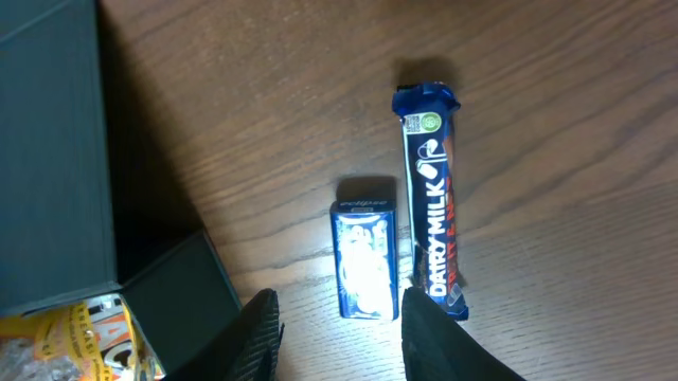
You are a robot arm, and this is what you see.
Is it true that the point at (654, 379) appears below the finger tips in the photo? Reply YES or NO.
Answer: YES.
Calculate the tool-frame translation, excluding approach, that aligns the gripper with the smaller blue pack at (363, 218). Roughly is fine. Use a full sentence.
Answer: It's 0.02 m to the right and 0.03 m down in the gripper's frame.
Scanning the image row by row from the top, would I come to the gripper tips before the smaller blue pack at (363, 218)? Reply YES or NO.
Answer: NO.
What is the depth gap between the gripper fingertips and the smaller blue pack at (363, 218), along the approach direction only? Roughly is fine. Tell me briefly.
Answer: The smaller blue pack at (363, 218) is 0.10 m ahead.
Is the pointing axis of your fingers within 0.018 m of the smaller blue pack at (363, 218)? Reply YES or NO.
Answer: NO.
